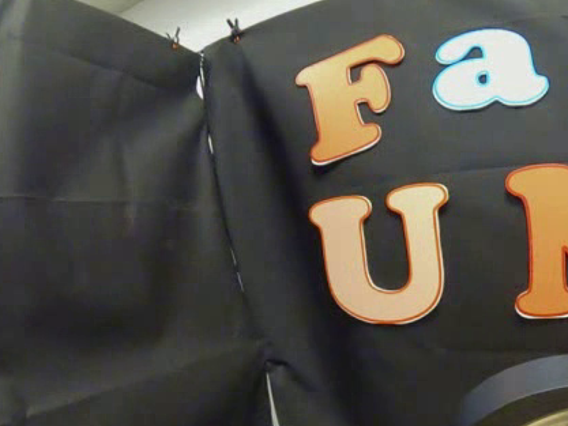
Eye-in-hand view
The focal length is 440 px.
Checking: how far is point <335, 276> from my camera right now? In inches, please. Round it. Depth: 38 inches.
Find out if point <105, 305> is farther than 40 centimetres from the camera Yes.
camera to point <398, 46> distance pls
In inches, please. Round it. Depth: 37 inches.
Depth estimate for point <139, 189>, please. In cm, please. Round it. 90 centimetres or so.
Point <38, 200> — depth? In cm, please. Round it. About 69 centimetres from the camera.
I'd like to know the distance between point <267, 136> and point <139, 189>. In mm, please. My estimate is 393 millimetres.
